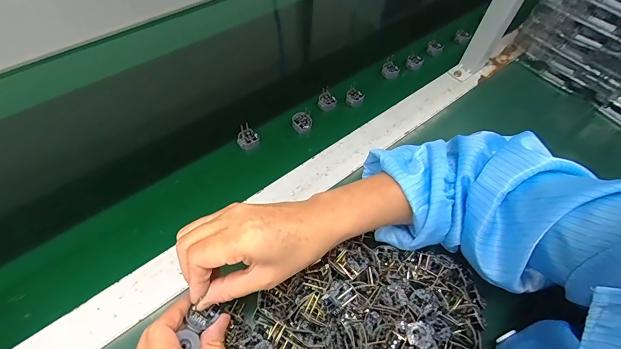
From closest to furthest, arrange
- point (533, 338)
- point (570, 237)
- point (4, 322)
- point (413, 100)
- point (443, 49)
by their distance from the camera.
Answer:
point (570, 237) < point (533, 338) < point (4, 322) < point (413, 100) < point (443, 49)

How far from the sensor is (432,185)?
31.4cm

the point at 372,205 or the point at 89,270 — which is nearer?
the point at 372,205

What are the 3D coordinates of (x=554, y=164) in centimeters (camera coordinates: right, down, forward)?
(22.1, -0.9, 30.6)

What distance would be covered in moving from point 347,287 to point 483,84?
41.1 cm

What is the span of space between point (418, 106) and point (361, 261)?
27.3 cm

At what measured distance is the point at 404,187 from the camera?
319 millimetres

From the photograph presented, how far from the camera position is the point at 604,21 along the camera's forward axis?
465 mm

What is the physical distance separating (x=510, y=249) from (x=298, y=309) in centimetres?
20.1

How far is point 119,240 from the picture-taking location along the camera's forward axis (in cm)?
38.0

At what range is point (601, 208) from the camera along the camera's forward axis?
0.803 ft

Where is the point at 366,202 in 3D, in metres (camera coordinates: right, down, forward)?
(0.050, 0.025, 0.302)

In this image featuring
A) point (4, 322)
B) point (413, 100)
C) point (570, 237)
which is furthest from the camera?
point (413, 100)

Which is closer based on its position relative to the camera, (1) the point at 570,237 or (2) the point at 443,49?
(1) the point at 570,237

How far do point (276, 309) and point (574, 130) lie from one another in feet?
1.749

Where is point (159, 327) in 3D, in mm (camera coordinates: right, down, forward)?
(-110, 111, 246)

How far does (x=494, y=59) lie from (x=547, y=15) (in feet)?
0.296

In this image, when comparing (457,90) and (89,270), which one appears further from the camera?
(457,90)

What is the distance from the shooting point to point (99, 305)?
1.103 ft

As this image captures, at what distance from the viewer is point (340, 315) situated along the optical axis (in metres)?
0.329

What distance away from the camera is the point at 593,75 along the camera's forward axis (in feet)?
1.664

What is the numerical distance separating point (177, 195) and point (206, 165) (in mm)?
54

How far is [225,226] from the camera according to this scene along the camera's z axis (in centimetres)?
24.9
